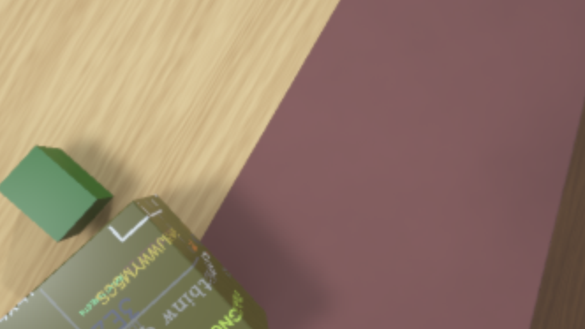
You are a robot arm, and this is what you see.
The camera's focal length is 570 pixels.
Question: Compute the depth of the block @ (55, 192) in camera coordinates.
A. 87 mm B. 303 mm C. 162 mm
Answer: B

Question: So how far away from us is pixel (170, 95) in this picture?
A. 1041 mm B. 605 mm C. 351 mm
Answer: C

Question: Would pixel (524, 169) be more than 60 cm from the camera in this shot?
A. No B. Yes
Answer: A

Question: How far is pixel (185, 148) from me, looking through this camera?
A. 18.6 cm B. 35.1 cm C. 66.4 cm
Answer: B

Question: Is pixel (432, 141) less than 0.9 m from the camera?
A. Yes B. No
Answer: A

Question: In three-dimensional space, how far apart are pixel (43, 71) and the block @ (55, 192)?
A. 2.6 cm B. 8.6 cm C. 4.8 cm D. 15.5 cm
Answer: B

